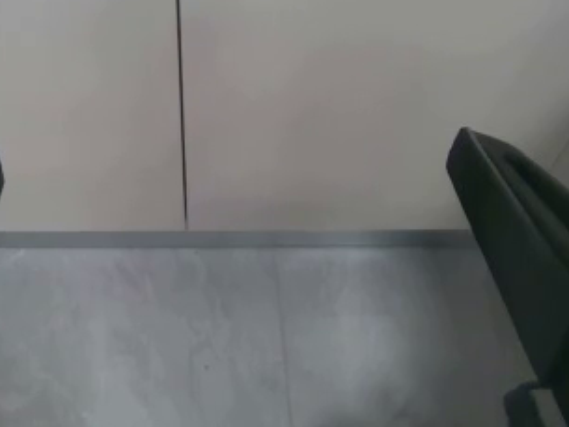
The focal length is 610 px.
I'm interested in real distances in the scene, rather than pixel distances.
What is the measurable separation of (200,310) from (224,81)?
1.286ft

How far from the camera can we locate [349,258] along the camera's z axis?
95.0 centimetres

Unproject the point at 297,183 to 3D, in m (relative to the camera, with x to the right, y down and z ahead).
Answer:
(0.013, -0.037, 0.736)

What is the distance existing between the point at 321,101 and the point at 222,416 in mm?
420

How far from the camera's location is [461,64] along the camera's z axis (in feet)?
1.998

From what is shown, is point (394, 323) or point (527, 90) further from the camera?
point (394, 323)

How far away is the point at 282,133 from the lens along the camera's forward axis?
0.660m

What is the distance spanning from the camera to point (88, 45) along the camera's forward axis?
53.4 cm

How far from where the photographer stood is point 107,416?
76.2 cm

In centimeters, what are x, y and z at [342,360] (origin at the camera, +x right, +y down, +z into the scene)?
(7.4, 19.6, 84.6)

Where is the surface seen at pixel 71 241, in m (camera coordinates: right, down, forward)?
(-0.325, 0.043, 0.897)

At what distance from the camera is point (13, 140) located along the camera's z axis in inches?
24.52

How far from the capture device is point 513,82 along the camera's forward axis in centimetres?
63.8

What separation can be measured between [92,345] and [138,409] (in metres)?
0.112

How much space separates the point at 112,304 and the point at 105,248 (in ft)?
0.326

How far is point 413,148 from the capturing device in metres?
0.702

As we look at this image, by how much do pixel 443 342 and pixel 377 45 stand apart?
0.466 meters

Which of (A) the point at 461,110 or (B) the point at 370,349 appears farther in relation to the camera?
(B) the point at 370,349

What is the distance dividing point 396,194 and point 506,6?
27.1 cm

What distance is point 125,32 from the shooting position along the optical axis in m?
0.528
